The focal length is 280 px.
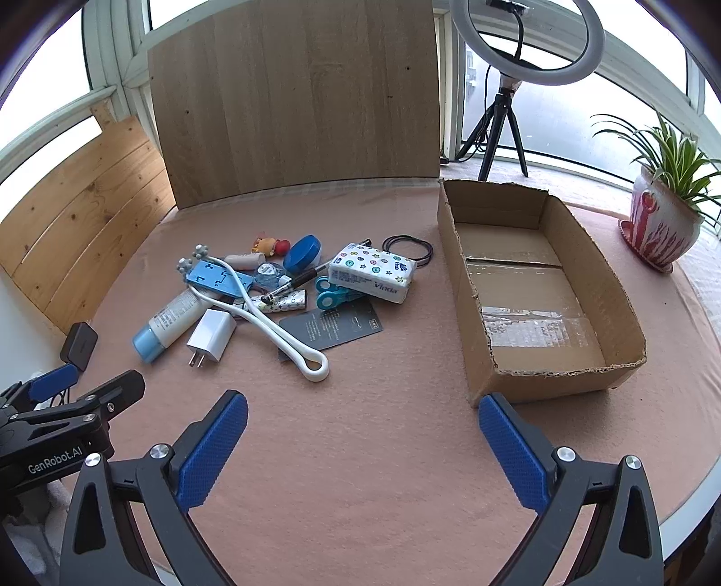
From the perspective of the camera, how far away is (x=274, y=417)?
8.30 inches

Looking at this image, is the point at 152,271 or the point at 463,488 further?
the point at 152,271

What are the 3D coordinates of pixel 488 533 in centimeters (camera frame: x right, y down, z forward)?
(9.1, 15.8, 13.7)

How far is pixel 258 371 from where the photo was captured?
0.783 feet

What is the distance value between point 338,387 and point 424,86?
468mm

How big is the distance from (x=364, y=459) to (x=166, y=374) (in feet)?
0.731

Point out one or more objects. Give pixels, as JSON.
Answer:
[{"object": "cardboard box", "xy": [621, 315]}]

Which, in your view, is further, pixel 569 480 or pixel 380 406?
pixel 380 406

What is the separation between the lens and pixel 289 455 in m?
0.190

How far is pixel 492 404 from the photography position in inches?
3.75

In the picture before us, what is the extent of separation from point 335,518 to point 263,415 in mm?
103

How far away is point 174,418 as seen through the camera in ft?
0.686

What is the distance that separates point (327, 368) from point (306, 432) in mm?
55

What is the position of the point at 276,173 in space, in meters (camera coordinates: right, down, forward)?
(-0.160, -0.260, 0.456)

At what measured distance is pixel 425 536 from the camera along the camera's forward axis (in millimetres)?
144

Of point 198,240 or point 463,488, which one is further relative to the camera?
point 198,240

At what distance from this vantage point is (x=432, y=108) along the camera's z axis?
1.198ft

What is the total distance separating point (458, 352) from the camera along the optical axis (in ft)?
0.771
